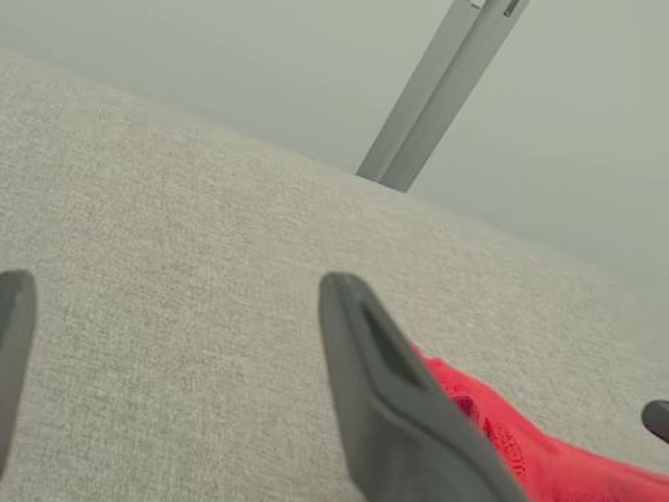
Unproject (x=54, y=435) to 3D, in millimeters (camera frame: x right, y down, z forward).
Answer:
(-86, 58, 209)

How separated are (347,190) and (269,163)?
54mm

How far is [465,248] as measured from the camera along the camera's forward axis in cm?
47.1

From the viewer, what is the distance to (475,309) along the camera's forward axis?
40.8 cm

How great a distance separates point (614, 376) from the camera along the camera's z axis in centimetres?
42.5

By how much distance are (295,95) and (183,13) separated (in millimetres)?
135

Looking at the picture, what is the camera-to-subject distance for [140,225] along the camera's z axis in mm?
319

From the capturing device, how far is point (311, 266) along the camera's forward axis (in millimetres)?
361

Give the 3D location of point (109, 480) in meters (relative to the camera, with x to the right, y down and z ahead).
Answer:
(-0.067, 0.071, 0.208)

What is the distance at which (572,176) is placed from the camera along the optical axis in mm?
792

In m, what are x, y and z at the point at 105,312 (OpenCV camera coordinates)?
(-0.086, 0.024, 0.262)

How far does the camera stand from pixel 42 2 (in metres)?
0.634

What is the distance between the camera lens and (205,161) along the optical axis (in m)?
0.405

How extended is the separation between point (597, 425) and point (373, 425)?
0.308 m

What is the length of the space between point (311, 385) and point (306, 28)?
470 mm

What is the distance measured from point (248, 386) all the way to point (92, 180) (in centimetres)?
13.5

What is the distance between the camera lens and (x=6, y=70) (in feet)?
1.278

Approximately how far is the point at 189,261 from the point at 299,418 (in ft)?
0.290
